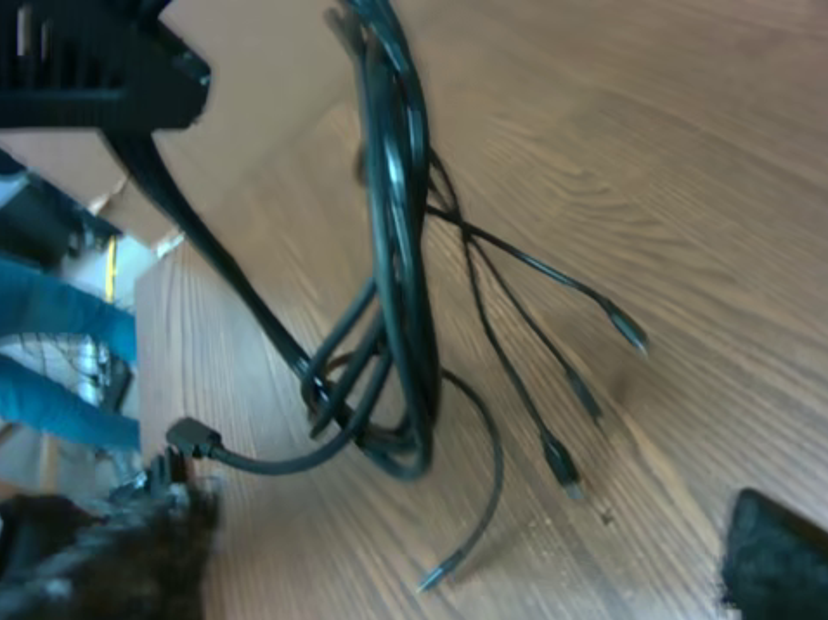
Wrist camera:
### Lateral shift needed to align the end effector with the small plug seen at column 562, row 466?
5.4cm right

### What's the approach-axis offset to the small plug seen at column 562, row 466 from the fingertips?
22.6cm

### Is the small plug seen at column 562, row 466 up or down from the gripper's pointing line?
down

